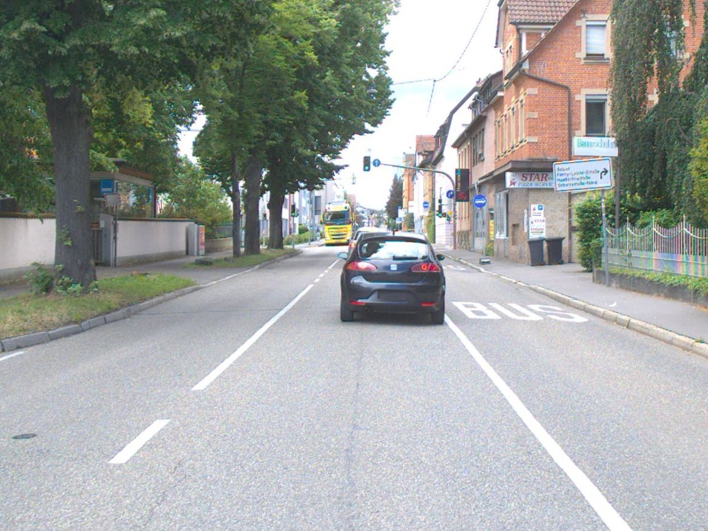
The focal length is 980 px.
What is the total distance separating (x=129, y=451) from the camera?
7.02 m

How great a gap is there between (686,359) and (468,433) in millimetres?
5440

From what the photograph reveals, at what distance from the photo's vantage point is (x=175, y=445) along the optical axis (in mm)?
7140

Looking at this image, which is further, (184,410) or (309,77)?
(309,77)

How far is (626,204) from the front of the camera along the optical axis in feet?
105

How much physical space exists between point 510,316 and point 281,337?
5116 mm

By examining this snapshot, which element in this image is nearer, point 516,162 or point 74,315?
point 74,315

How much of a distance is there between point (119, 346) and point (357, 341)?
3.31 m

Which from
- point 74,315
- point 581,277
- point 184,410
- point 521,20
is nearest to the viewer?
point 184,410

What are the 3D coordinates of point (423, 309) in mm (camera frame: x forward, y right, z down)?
(15337, 1090, 654)

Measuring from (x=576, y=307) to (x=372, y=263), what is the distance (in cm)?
613

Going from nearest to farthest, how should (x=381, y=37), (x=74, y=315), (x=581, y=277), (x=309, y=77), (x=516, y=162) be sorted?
(x=74, y=315)
(x=581, y=277)
(x=516, y=162)
(x=309, y=77)
(x=381, y=37)

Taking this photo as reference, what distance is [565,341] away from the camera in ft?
44.9

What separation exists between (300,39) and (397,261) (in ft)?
89.1

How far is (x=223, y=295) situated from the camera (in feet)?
76.1

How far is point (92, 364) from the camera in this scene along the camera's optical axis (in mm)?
11867

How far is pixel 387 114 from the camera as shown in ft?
196

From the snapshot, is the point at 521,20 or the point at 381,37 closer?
the point at 521,20

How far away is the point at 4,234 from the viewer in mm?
25858

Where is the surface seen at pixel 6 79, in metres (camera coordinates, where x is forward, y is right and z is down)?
(16.93, -5.94, -3.04)

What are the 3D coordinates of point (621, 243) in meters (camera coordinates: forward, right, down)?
(27.03, 7.47, -0.58)

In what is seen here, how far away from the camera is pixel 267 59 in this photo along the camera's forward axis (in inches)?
1544

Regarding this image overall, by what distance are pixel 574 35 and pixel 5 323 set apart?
29967 millimetres
